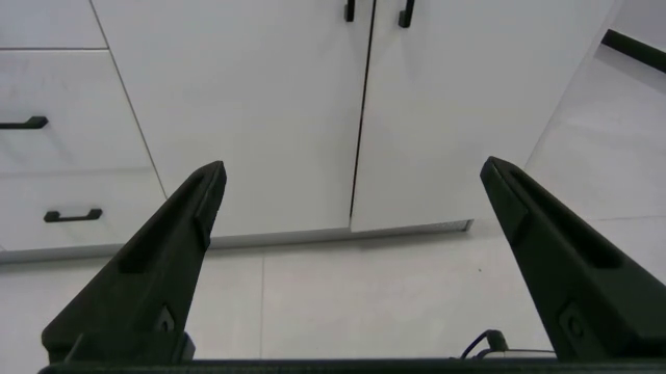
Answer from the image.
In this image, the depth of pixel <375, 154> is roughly 680 millimetres.
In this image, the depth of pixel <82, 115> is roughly 562 millimetres.
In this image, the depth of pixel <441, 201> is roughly 792 millimetres.
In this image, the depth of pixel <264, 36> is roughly 513 millimetres.
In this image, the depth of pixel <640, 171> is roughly 1235 millimetres.
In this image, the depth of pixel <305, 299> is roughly 791 millimetres.
